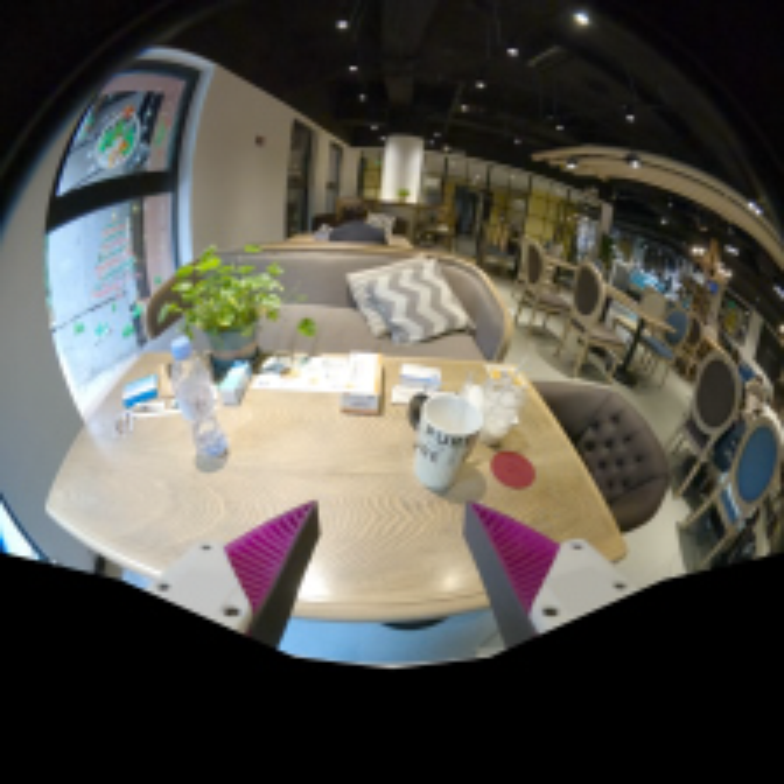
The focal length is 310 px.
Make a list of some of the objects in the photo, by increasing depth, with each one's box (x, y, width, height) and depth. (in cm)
- clear plastic bottle: [172, 336, 56, 122]; 38.1 cm
- white mug: [410, 392, 73, 98]; 47.9 cm
- red round coaster: [490, 452, 46, 38]; 52.0 cm
- tissue box: [122, 374, 36, 32]; 53.2 cm
- green potted plant: [158, 245, 157, 129]; 56.2 cm
- clear glass cup: [480, 374, 45, 70]; 56.5 cm
- tissue box: [217, 364, 35, 42]; 57.2 cm
- tissue box: [340, 354, 42, 59]; 65.1 cm
- gray tufted armchair: [536, 382, 132, 150]; 79.7 cm
- gray zigzag pillow: [368, 259, 108, 84]; 137.0 cm
- gray sofa: [147, 242, 364, 118]; 151.8 cm
- wooden chair: [556, 262, 70, 120]; 202.7 cm
- wooden chair: [514, 242, 56, 87]; 276.0 cm
- green potted plant: [598, 234, 18, 42]; 464.6 cm

